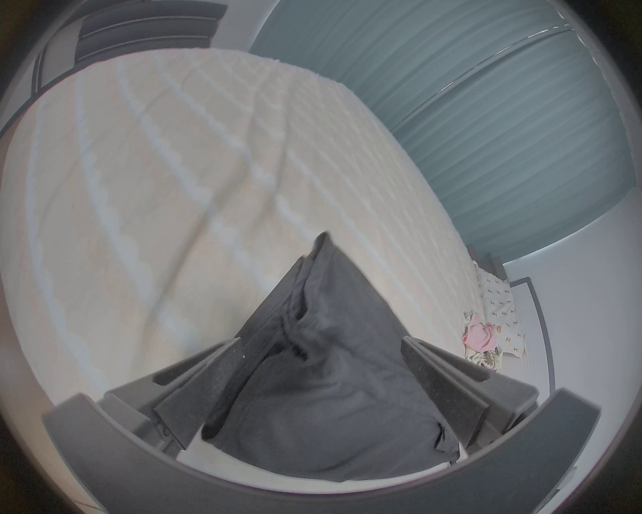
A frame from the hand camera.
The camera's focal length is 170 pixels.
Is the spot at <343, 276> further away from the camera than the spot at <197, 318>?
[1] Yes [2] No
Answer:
[1]
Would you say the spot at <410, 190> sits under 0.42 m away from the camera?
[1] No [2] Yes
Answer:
[1]
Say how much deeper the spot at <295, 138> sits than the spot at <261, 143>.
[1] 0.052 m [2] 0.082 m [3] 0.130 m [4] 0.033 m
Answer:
[1]
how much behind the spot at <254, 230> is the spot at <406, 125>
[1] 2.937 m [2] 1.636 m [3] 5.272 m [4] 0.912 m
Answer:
[4]
